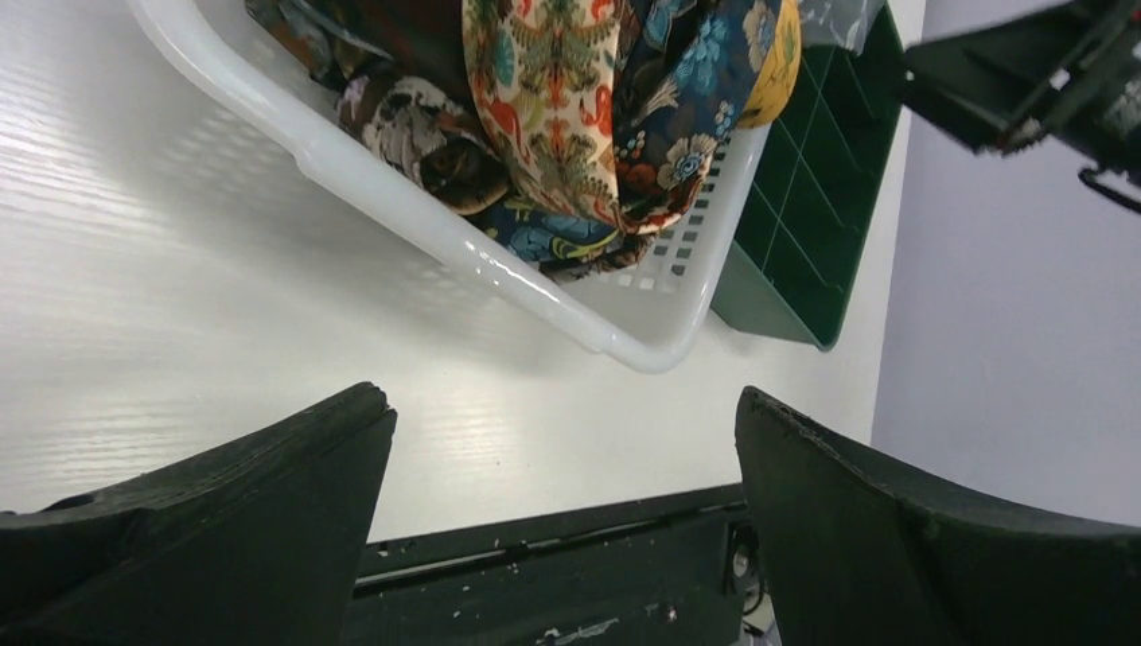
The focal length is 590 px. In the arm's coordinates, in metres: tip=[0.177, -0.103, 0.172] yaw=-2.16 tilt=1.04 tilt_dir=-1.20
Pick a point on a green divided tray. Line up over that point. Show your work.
Green divided tray: at (818, 207)
Spot straight below the gripper: (319, 336)
Gap right in the picture ≈ 0.393 m
Gap up in the picture ≈ 0.082 m
Picture right, in the arm's axes = (cos(yaw), sin(yaw)) = (cos(-2.16), sin(-2.16)) = (-0.556, -0.831)
Picture up, in the arm's axes = (-sin(yaw), cos(yaw)) = (0.831, -0.556)
Move = gap right * picture right + gap up * picture up = 0.393 * (-0.556, -0.831) + 0.082 * (0.831, -0.556) = (-0.150, -0.372) m
New position = tip + move = (0.177, -0.103) + (-0.150, -0.372) = (0.027, -0.475) m
Length of the move = sqrt((-0.150)^2 + (-0.372)^2) = 0.401 m
Lined up to begin with (within 0.02 m)? 0.401 >= 0.02, so no
